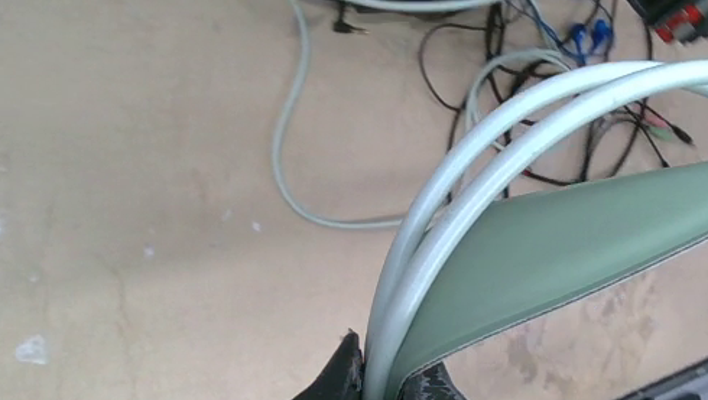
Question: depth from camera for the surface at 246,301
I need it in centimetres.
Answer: That's 43.5 centimetres.

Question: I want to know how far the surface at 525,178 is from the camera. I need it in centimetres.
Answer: Somewhere near 55.7 centimetres.

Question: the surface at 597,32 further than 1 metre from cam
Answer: Nope.

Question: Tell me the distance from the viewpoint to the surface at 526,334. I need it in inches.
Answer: Close to 21.6 inches.

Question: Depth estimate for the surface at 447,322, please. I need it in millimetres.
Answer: Somewhere near 114 millimetres.

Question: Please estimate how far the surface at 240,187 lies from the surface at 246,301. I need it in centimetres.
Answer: I get 7.8 centimetres.

